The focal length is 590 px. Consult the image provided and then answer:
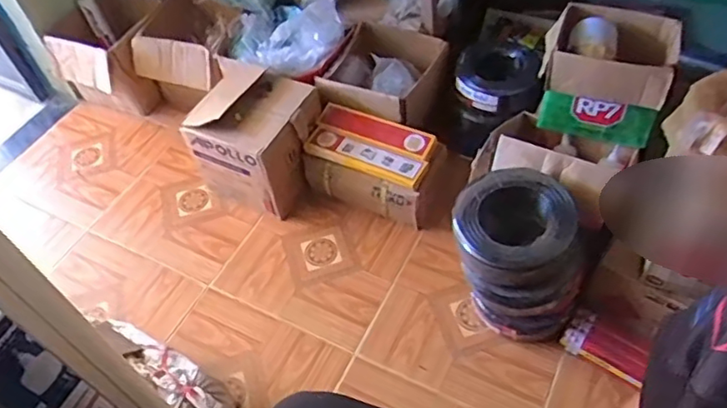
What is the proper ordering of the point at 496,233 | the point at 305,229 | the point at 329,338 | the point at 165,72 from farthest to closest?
1. the point at 165,72
2. the point at 305,229
3. the point at 329,338
4. the point at 496,233

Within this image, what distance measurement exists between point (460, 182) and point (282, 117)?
0.464 m

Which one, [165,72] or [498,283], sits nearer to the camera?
[498,283]

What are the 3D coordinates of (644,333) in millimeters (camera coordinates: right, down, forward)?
(589, 272, 1236)

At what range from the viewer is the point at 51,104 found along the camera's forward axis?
6.411 feet

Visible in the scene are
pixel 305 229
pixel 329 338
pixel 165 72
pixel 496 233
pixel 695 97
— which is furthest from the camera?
pixel 165 72

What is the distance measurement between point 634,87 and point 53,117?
6.018 feet

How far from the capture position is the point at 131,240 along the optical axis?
1518mm

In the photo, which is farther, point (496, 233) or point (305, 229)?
point (305, 229)

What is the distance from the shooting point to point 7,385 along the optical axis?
55.0 cm

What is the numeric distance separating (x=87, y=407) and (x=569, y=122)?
105.5 centimetres

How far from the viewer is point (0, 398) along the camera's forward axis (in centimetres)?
54.7

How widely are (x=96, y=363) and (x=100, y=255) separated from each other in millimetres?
1032

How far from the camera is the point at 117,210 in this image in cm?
157.9

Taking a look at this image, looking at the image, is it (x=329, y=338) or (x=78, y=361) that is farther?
(x=329, y=338)

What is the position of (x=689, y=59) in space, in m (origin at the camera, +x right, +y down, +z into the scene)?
(0.871, -0.386, 1.572)

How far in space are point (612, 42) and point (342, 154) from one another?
2.091ft

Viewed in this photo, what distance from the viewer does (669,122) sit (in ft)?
3.368

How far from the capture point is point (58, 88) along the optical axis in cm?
188.2

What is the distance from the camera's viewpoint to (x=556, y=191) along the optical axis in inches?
44.28

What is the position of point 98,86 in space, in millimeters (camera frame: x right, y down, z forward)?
(-786, -350, 1749)

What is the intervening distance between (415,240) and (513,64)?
0.525 meters

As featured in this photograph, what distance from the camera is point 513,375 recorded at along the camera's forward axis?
48.57 inches
